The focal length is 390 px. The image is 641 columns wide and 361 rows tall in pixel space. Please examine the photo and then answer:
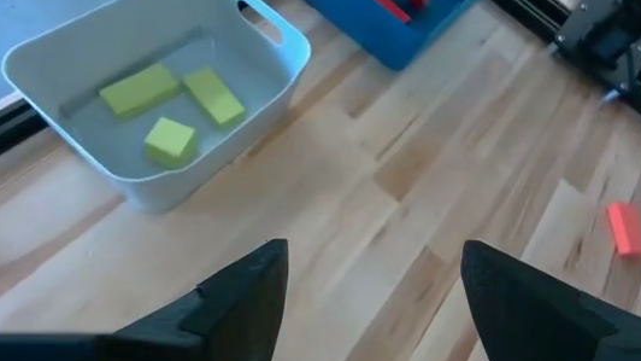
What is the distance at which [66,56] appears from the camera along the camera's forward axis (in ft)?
1.038

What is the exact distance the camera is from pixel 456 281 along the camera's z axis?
35.9 centimetres

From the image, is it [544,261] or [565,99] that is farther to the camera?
[565,99]

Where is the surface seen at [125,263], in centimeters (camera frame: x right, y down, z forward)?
(-15.2, 6.5, 31.4)

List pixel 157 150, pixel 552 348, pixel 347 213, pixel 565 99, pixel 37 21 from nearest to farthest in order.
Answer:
pixel 552 348
pixel 157 150
pixel 347 213
pixel 565 99
pixel 37 21

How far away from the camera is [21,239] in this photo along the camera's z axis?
0.307 m

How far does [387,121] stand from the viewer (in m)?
0.427

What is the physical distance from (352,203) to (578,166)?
301 mm

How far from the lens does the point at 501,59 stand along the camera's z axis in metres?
0.513

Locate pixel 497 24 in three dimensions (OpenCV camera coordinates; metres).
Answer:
(0.253, -0.222, 0.545)

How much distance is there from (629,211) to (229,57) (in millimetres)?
481

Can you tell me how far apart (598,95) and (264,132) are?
472mm

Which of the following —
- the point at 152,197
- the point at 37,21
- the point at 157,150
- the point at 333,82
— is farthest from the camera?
the point at 37,21

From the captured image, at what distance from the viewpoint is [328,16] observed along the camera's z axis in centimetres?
47.2

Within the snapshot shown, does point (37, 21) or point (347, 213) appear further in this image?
point (37, 21)

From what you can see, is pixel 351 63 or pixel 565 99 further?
pixel 565 99

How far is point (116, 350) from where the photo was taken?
39 mm

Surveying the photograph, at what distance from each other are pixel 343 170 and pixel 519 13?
0.392 metres

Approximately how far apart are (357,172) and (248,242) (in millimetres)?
127

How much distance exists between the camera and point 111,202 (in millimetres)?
332

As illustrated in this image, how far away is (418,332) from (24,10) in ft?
5.535

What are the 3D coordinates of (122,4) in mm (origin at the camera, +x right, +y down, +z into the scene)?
(-158, -141, 326)

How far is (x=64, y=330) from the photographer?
0.287 meters
